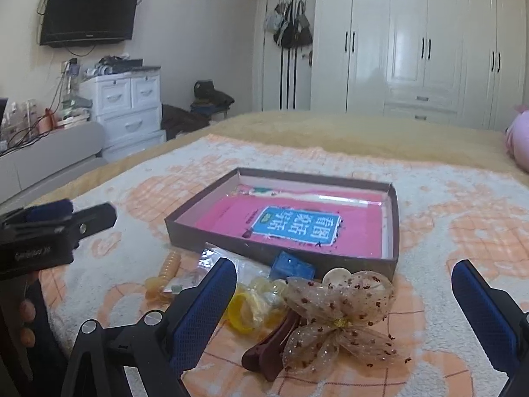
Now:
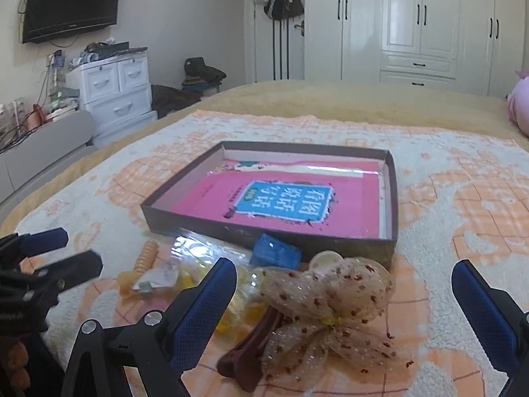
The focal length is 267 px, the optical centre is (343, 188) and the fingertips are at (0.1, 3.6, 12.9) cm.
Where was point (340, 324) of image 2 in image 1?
[349, 327]
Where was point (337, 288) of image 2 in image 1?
[348, 295]
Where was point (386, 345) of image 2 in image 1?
[388, 344]
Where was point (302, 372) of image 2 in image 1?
[317, 365]
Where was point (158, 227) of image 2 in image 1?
[178, 241]
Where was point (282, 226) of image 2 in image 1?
[296, 247]
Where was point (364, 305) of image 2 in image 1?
[371, 310]
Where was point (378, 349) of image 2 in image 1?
[381, 347]
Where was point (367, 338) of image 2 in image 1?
[372, 338]
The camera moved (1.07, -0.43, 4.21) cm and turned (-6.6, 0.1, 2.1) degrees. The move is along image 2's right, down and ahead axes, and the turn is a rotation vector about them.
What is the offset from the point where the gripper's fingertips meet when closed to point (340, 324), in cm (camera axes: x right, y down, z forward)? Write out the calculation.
Match in image 1: (349, 327)
Lens distortion: large, but it has little effect on this depth
With the camera's turn undone = (349, 327) rotated by (6.6, -0.1, -2.1) degrees = (353, 290)
Shift in y = 290 - 324 = -34 px
Pixels from centre = 290 - 188 = 102 px
Depth = (focal length × move down - pixels from centre × move ahead) / shift = (267 × (-0.43) - 102 × 4.21) / (-34) = (-114.81 - 429.42) / (-34) = -544.23 / (-34) = 16.0 cm
Right of the camera ≈ -0.3 cm
Down from the camera ≈ 9.0 cm
Offset = (right, down, depth) - fingertips = (-0.3, 9.0, 16.0) - (0.1, 3.6, 12.9) = (-0.4, 5.4, 3.1) cm
Between the fingers? no
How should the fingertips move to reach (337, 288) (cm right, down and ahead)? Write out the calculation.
Match in image 1: (348, 295)
Lens distortion: too large to triangulate
Estimated depth ≈ 16.8 cm
Right of the camera ≈ -0.4 cm
Down from the camera ≈ 6.6 cm
Offset = (right, down, depth) - fingertips = (-0.4, 6.6, 16.8) - (0.1, 3.6, 12.9) = (-0.5, 3.0, 3.9) cm
Between the fingers? no
